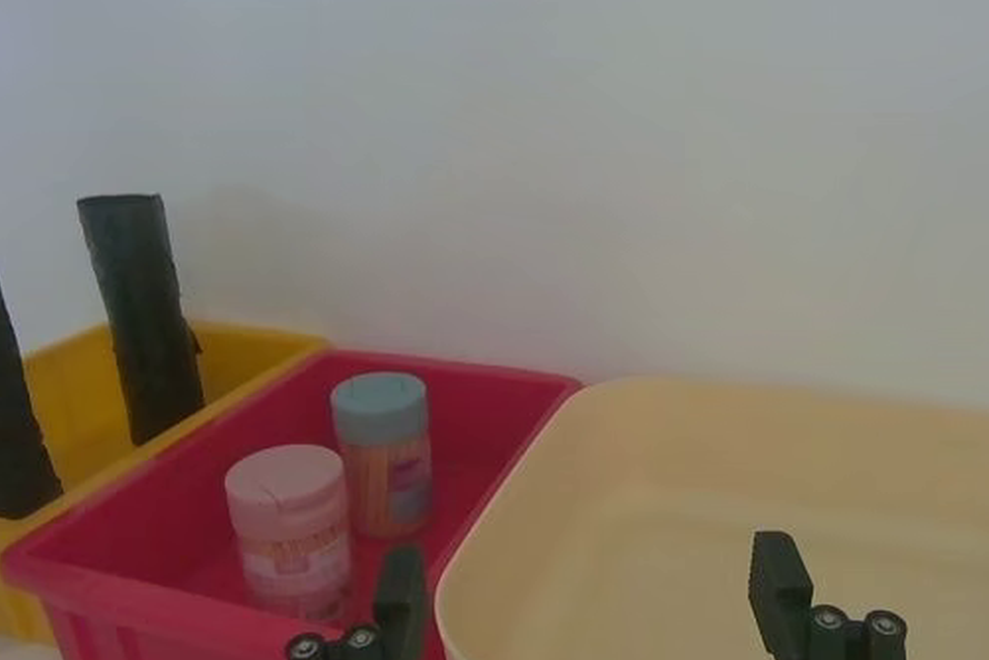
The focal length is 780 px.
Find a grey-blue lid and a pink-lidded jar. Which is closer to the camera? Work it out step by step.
Grey-blue lid: pixel (381, 408), depth ~ 38.8 cm
Pink-lidded jar: pixel (285, 491), depth ~ 31.7 cm
Depths: 31.7 < 38.8
Answer: pink-lidded jar
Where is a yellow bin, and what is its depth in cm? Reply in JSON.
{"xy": [74, 378], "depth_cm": 50.5}
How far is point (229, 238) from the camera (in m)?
0.512
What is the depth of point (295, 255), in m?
0.500
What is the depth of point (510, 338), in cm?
47.2
